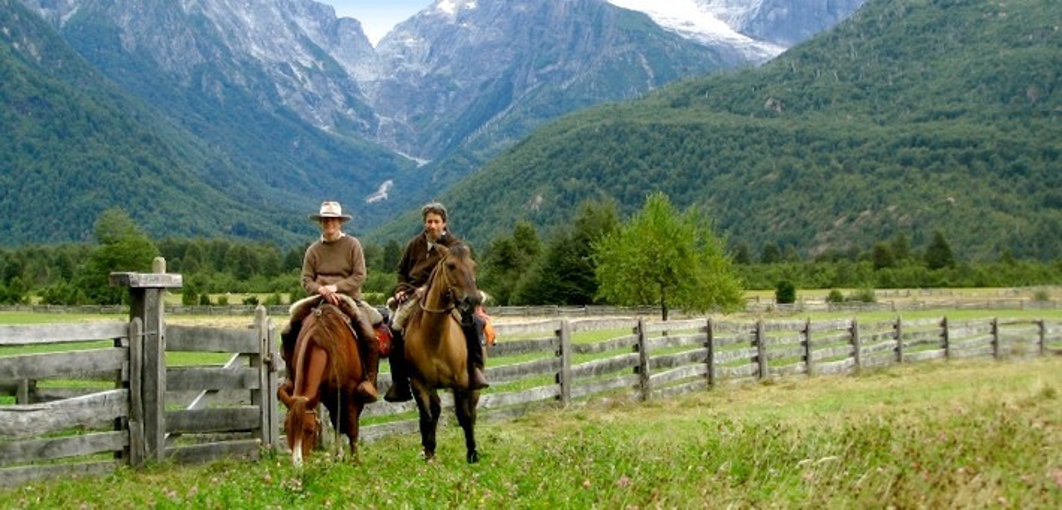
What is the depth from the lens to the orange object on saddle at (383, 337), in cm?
1131.2
